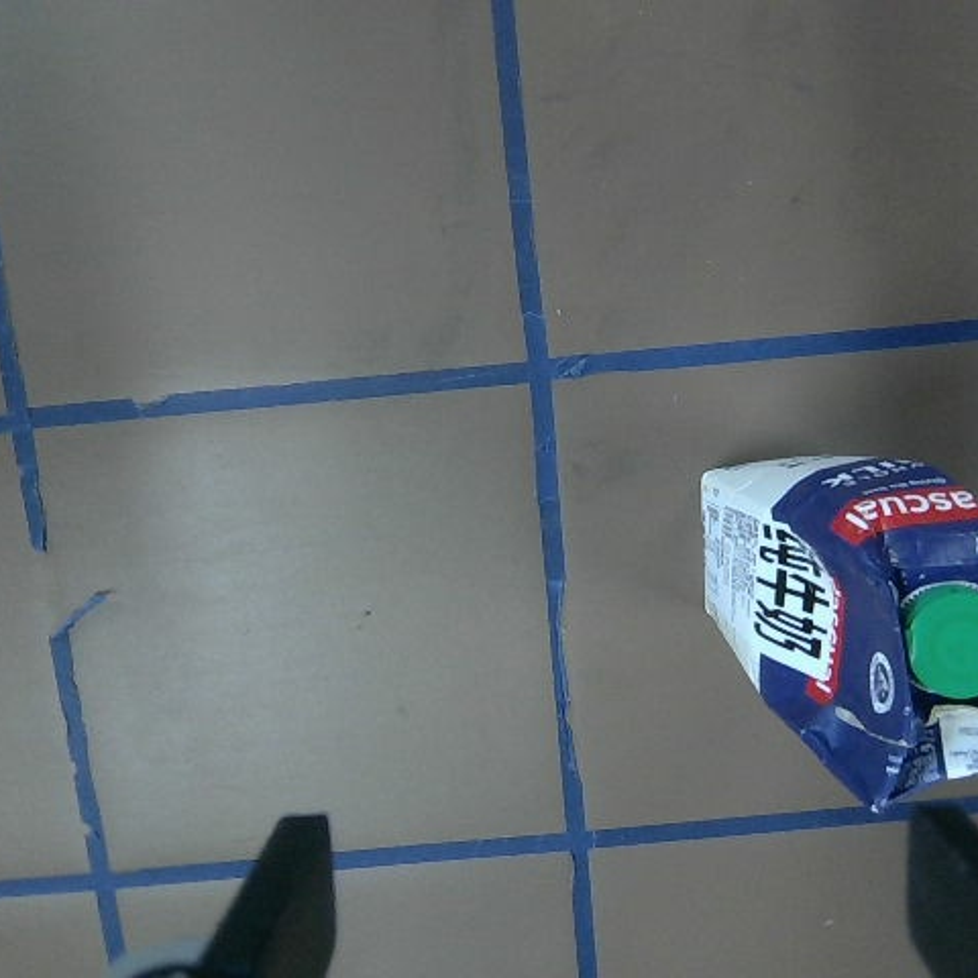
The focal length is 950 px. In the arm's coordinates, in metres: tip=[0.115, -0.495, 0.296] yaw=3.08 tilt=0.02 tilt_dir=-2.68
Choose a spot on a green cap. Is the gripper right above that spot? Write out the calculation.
Green cap: pixel (968, 646)
Going straight down, the gripper lands at: (562, 545)
Error right in the picture ≈ 0.109 m
Error up in the picture ≈ -0.001 m
Picture right, in the arm's axes = (cos(yaw), sin(yaw)) = (cos(3.08), sin(3.08)) = (-0.998, 0.062)
Picture up, in the arm's axes = (-sin(yaw), cos(yaw)) = (-0.062, -0.998)
Move = error right × picture right + error up × picture up = 0.109 × (-0.998, 0.062) + (-0.001) × (-0.062, -0.998) = (-0.109, 0.008) m
Target = tip + move = (0.115, -0.495) + (-0.109, 0.008) = (0.006, -0.487) m
Length of the move = √((-0.109)² + 0.008²) = 0.109 m
Lined up (within 0.02 m)? 0.109 ≥ 0.02, so no
